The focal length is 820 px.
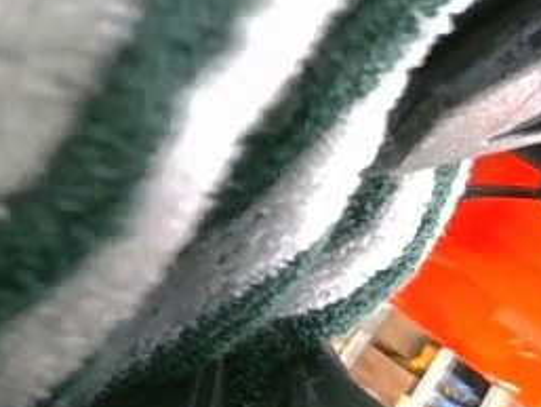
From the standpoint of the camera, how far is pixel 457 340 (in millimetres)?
860

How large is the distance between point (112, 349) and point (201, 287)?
12mm

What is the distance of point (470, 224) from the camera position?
30.97 inches

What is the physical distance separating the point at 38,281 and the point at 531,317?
76.6 cm

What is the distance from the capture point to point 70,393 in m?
0.092

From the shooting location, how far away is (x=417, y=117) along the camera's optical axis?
0.084 m

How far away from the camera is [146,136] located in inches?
3.04

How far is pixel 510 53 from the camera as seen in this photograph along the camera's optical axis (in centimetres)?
7.8

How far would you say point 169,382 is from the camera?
3.88 inches

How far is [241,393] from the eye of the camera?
11.6 centimetres

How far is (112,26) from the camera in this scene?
6.8 cm

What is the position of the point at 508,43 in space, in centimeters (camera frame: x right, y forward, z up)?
(2.2, 7.8, 1.5)

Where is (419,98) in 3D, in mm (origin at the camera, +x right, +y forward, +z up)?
(15, 83, 11)

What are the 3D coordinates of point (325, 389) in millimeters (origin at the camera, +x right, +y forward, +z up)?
(6, 98, -22)
